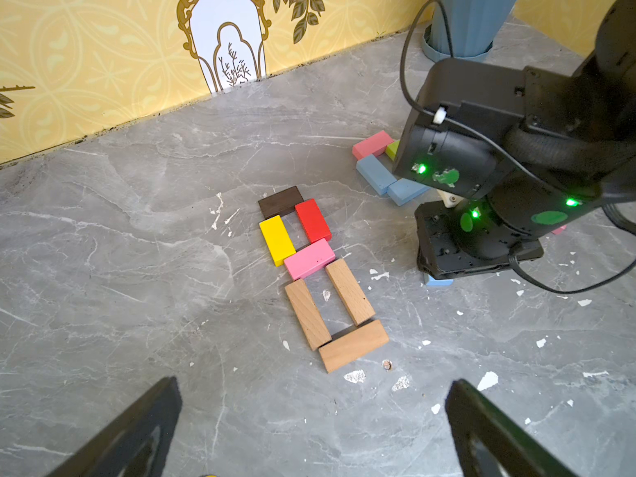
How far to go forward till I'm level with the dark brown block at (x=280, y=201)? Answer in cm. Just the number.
30.3
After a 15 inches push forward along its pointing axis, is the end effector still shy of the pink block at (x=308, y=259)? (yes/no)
no
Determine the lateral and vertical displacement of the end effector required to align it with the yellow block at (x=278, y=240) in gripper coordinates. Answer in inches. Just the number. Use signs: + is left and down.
(1.5, 3.0)
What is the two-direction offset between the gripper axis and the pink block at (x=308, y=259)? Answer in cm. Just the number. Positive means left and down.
(-0.1, 8.9)
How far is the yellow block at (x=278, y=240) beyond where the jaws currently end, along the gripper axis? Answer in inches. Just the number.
10.0
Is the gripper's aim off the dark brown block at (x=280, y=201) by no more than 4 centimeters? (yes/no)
no
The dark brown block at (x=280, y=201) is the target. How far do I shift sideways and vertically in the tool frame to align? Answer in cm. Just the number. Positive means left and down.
(3.9, 4.5)
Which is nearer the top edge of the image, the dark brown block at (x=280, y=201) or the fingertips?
the dark brown block at (x=280, y=201)
